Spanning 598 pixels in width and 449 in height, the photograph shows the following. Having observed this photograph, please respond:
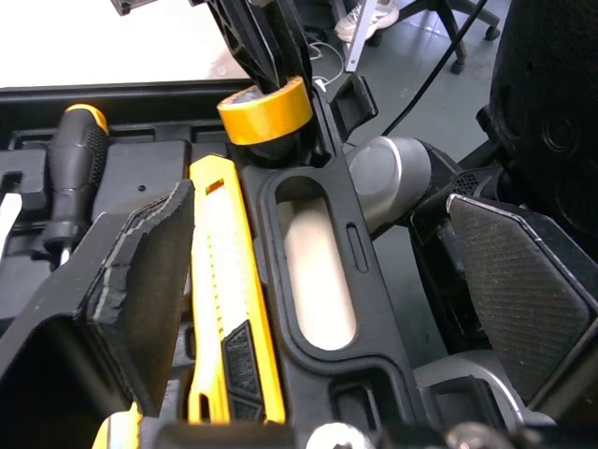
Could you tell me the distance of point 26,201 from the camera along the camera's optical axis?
7.01 inches

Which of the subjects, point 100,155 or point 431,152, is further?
point 431,152

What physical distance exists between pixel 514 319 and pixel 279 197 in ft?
0.457

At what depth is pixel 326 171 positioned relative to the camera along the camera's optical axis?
20.2 cm

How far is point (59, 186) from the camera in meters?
0.184

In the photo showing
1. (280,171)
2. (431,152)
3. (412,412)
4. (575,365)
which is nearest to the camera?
(575,365)

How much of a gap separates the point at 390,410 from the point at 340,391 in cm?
2.0

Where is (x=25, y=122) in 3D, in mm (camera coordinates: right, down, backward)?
(-168, -62, -222)

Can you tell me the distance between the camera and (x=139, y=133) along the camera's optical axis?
23.3 cm

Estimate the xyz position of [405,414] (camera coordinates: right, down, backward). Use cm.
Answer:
(3.9, 7.1, -13.5)

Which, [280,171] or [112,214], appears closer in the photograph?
[112,214]

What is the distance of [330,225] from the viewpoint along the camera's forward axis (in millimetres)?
191

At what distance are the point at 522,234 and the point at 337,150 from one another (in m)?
0.149

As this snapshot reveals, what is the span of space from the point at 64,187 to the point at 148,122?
0.076 m

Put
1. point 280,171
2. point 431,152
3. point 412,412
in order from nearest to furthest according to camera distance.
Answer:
point 412,412
point 280,171
point 431,152

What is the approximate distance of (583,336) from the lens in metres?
0.060

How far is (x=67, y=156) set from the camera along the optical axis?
19.3 centimetres

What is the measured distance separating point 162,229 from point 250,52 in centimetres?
14.8

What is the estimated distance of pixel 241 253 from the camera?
0.577ft

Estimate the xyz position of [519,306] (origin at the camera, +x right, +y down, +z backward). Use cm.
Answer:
(4.4, 1.7, -7.3)

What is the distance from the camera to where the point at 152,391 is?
6.8 cm

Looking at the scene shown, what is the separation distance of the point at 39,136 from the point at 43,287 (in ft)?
0.706

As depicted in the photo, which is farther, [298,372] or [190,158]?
[190,158]
